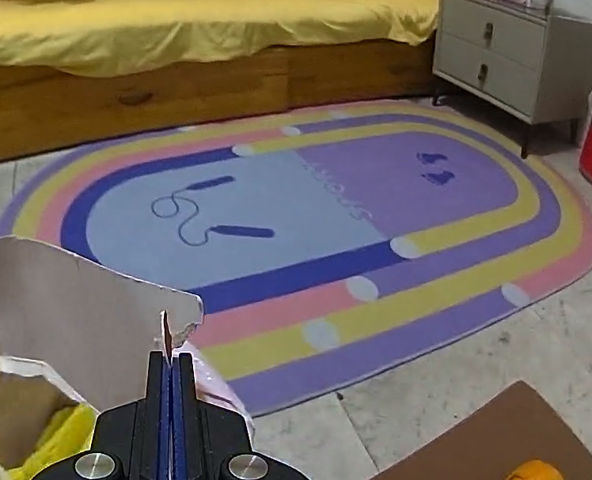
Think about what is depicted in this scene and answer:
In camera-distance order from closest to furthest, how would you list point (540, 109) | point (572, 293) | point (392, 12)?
1. point (572, 293)
2. point (540, 109)
3. point (392, 12)

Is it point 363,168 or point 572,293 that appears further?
point 363,168

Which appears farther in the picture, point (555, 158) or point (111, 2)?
point (555, 158)

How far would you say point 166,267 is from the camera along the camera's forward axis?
856mm

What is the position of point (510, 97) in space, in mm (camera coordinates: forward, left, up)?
(1339, -672, 417)

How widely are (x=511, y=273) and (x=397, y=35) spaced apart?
895 millimetres

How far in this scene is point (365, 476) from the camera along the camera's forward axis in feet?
1.873

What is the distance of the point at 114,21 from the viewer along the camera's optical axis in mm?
1090

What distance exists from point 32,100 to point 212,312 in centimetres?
79.5

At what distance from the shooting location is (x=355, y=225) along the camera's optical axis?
101.0 centimetres

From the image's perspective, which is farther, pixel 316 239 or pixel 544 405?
pixel 316 239

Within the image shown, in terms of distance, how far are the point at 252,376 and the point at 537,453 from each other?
1.513 ft

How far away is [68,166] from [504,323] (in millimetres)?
1060

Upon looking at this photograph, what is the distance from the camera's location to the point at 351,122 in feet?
4.712

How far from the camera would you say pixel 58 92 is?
1123 mm

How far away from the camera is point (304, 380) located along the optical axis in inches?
27.05

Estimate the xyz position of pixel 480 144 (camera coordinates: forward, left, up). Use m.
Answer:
(1.399, -0.573, 0.283)

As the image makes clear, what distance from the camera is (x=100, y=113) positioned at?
3.956ft

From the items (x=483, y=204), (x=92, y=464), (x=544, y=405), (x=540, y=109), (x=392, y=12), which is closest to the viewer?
(x=92, y=464)

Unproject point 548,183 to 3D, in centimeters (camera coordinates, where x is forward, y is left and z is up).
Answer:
(125.6, -73.4, 15.6)

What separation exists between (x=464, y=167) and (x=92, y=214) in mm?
954

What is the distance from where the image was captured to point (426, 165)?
1253 millimetres

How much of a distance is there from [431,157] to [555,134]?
0.652 m
